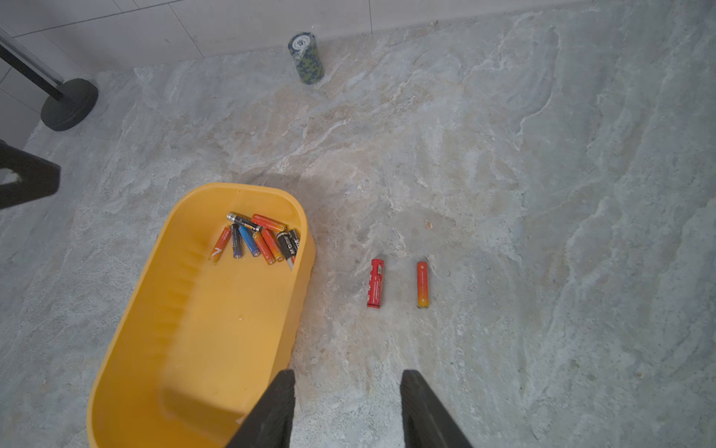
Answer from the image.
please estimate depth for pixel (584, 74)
30.2 cm
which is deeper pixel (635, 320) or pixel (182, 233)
Pixel (182, 233)
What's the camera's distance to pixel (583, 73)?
30.2 cm
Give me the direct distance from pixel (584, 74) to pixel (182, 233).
50.9 cm
